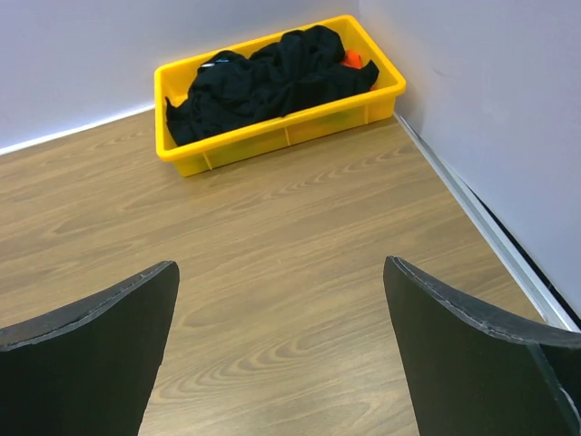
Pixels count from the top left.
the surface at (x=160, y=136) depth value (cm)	52.4
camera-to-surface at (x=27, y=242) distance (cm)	52.2
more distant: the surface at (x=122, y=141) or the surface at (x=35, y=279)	surface at (x=122, y=141)
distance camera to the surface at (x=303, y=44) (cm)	55.2
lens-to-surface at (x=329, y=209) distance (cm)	48.2
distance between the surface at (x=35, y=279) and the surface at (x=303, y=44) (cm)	51.1
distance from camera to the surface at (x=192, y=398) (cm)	36.5
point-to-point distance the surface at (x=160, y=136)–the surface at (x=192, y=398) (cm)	35.6
